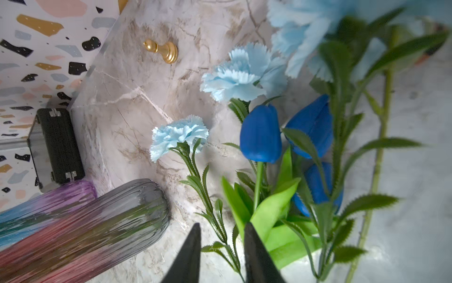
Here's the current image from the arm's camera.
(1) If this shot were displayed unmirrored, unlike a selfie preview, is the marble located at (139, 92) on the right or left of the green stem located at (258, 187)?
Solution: Left
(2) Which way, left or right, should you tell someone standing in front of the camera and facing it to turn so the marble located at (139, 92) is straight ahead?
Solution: Right
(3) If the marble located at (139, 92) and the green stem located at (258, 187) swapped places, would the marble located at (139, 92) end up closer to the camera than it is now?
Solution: Yes
